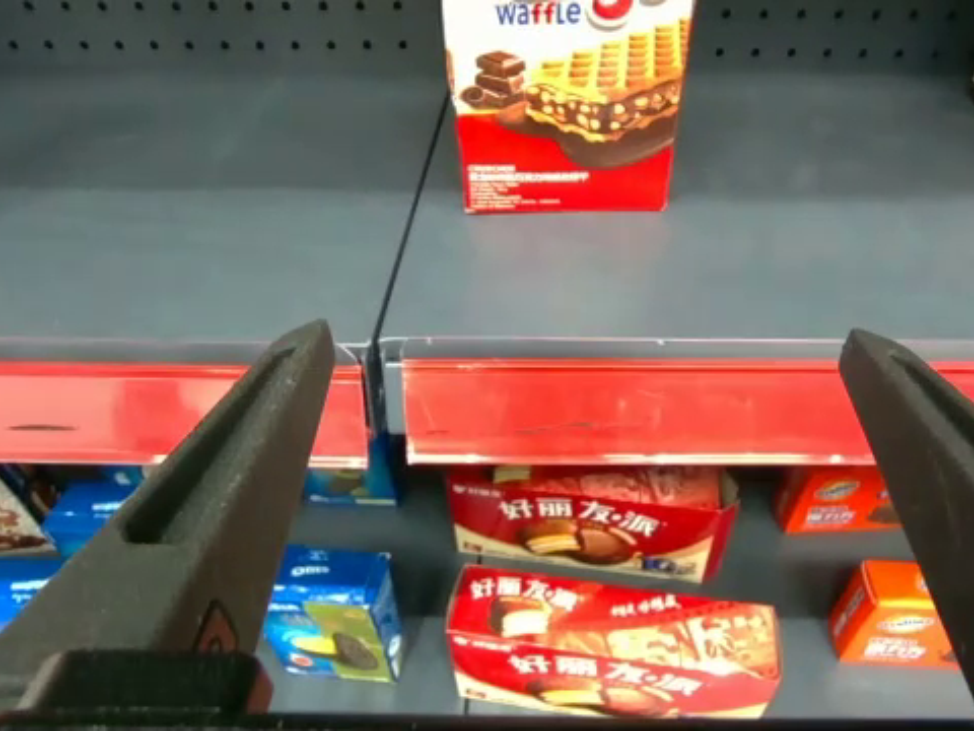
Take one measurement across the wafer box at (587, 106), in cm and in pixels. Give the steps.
Physical span ≈ 10.3 cm
Endpoints: (455, 106), (680, 106)
Span in pixels = 680 - 455 = 225 px
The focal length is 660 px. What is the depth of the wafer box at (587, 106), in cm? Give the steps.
Distance = focal length × physical span / span in pixels = 660 × 10.3 / 225 = 30.2 cm
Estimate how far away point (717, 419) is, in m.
0.266
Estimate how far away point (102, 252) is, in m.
0.304
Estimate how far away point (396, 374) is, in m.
0.262
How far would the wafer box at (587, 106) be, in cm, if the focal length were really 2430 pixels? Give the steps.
Distance = focal length × physical span / span in pixels = 2430 × 10.3 / 225 = 111.2 cm
